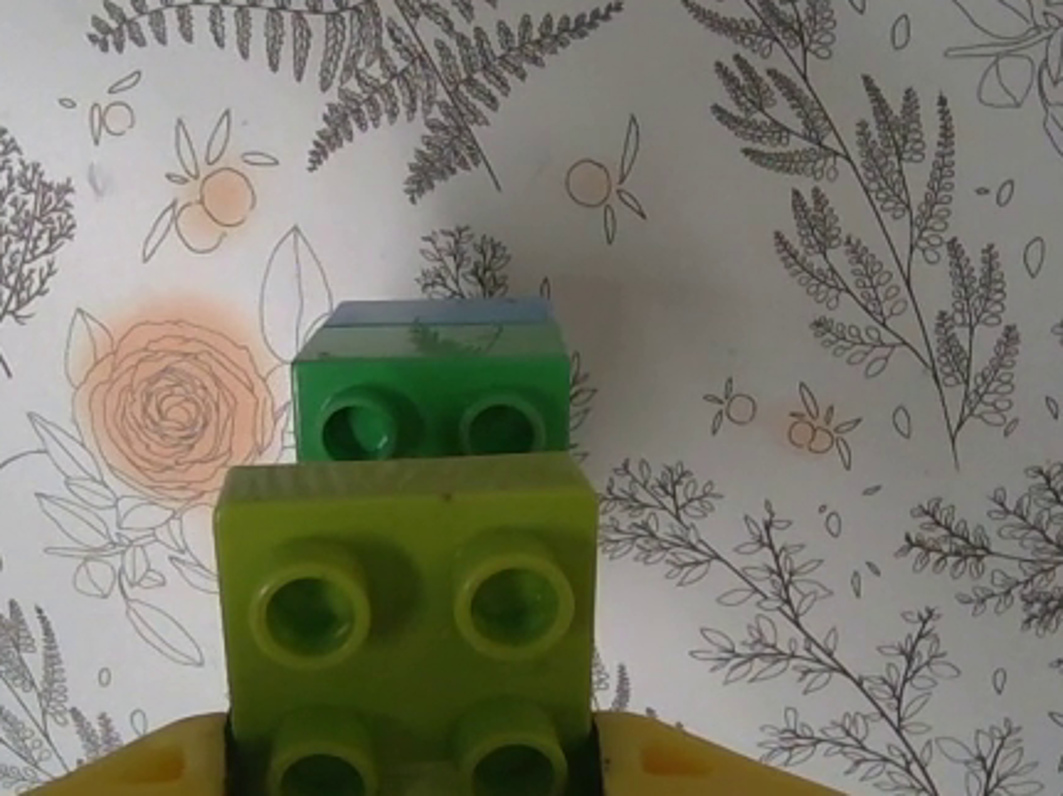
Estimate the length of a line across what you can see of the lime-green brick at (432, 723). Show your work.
Actual size ≈ 3.0 cm
Endpoints: (233, 723), (590, 723)
Size in the image = 590 - 233 = 357 px
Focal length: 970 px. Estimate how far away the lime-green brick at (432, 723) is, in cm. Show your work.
Depth = focal length · actual size / size in the image = 970 · 3.0 / 357 = 8.2 cm
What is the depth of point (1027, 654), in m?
0.194
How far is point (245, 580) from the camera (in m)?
0.078
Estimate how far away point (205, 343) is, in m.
0.189
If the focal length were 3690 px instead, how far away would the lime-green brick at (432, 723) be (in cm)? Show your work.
Depth = focal length · actual size / size in the image = 3690 · 3.0 / 357 = 31.0 cm
